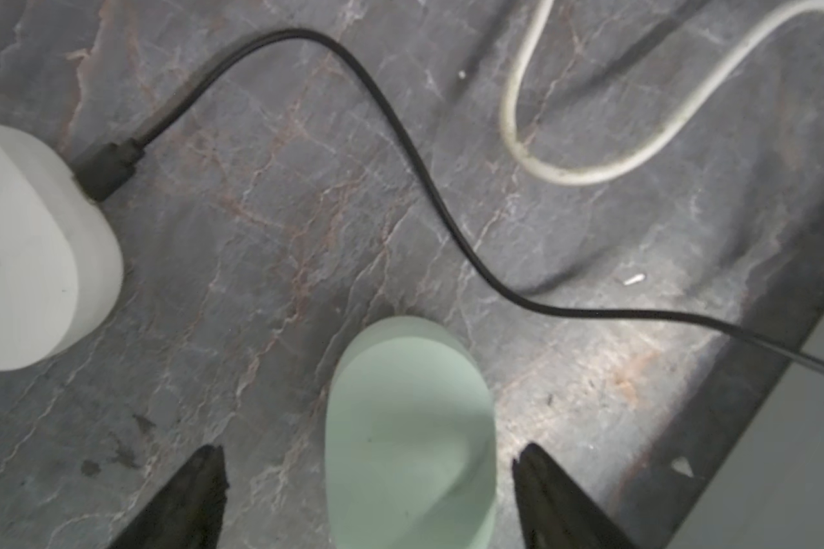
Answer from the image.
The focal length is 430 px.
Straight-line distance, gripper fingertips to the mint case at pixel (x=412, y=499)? 1.6 centimeters
